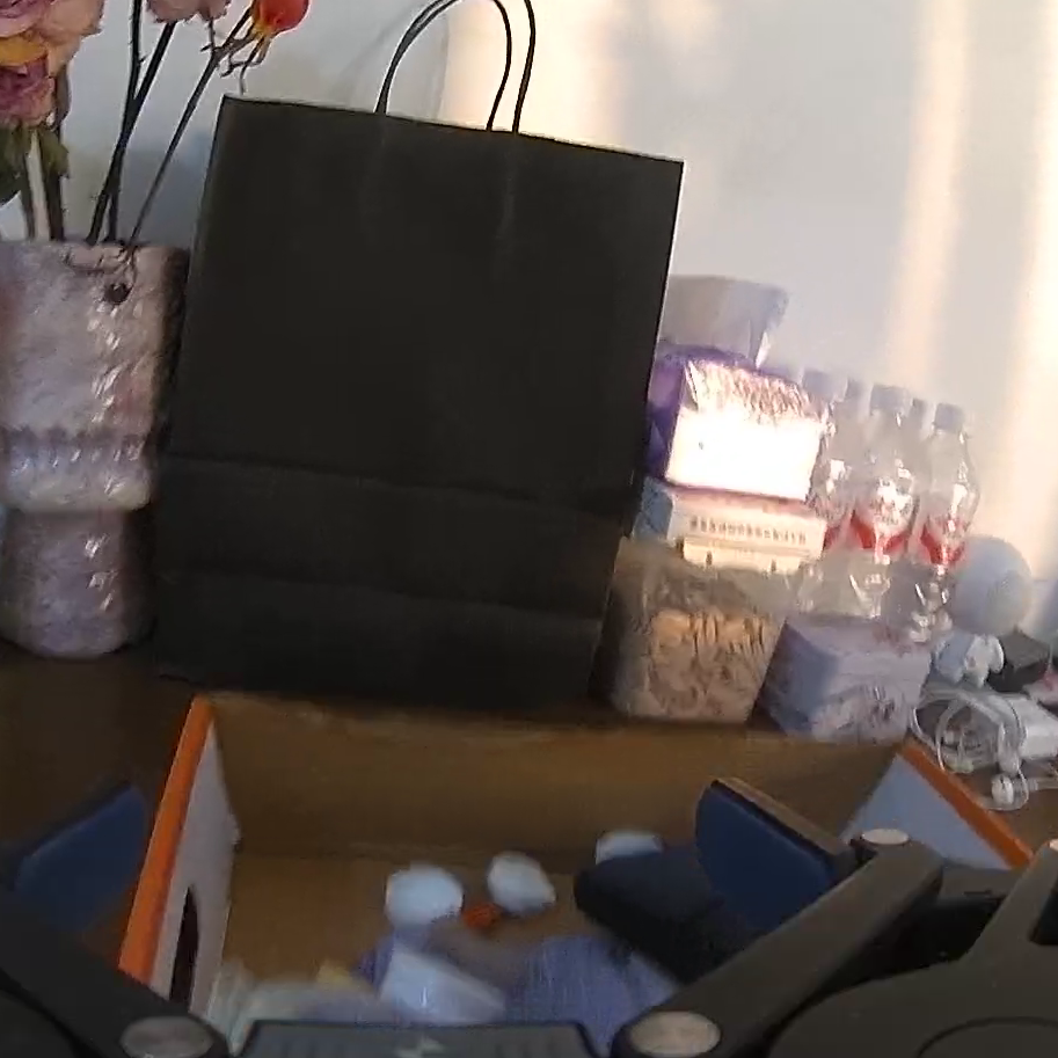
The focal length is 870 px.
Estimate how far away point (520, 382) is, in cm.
45.4
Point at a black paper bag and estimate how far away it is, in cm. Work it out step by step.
Location: (400, 467)
Edges: (174, 373), (643, 437)
Size in the image = sqrt((643 - 174)^2 + (437 - 373)^2) = 473 px
True size: about 25.7 cm
Depth = focal length * true size / size in the image = 870 * 25.7 / 473 = 47.3 cm
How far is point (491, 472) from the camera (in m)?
0.470
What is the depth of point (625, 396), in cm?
45.4
